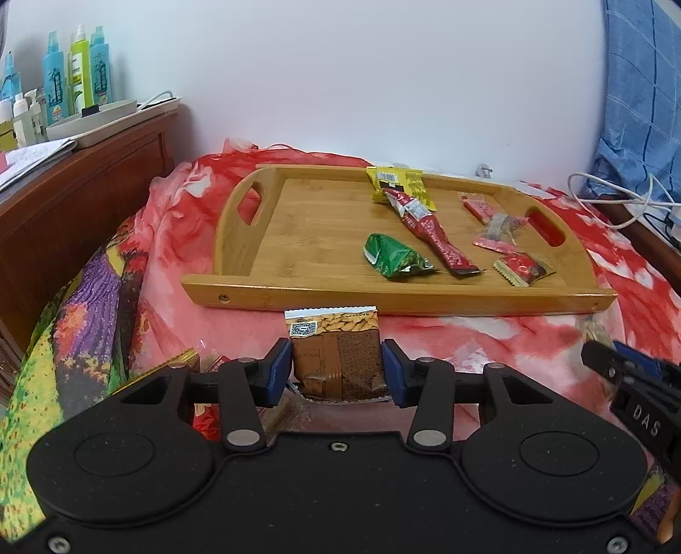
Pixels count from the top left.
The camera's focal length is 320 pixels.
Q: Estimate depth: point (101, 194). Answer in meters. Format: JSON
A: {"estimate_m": 0.330}
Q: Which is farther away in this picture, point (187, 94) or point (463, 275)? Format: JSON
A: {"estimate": "point (187, 94)"}
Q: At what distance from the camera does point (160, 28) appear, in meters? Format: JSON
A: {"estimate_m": 0.433}
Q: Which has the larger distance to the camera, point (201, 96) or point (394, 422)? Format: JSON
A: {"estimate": "point (201, 96)"}
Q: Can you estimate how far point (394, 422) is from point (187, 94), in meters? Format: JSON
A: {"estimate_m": 0.672}
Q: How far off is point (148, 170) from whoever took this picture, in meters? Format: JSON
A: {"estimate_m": 0.447}
